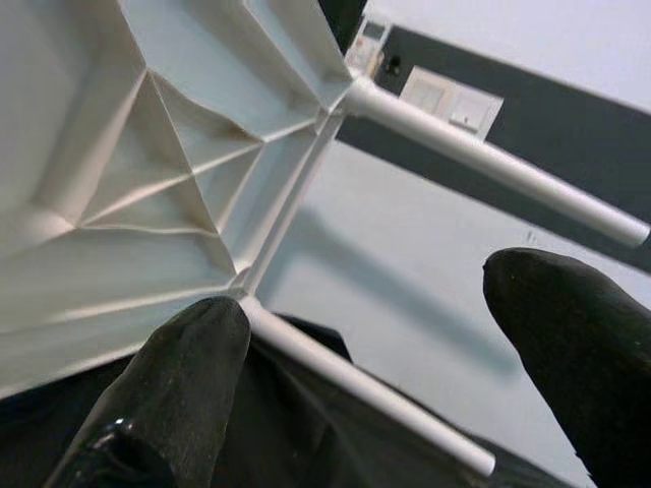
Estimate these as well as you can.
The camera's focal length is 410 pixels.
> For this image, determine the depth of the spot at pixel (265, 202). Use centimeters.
It's about 45.2 centimeters away.
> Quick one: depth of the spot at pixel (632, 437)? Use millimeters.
The spot at pixel (632, 437) sits about 61 millimeters away.
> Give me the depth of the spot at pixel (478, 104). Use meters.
0.660 meters or so.
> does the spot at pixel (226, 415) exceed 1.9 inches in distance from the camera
yes
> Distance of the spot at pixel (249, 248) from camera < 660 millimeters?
yes
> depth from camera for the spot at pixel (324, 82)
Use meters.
Depth: 0.393 meters.
